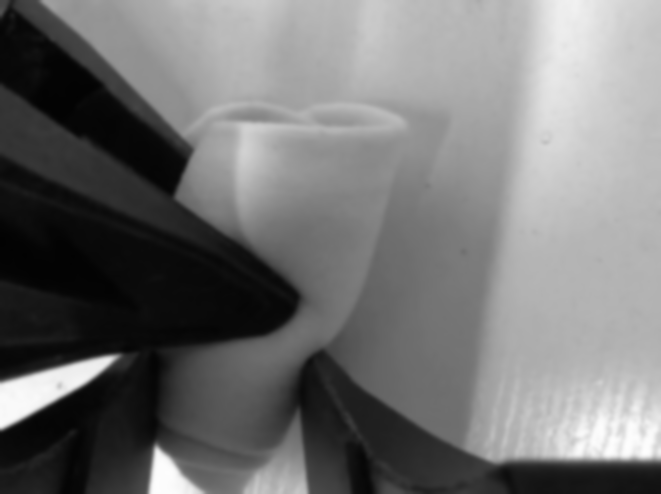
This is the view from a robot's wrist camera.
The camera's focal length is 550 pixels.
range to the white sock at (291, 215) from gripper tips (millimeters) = 50
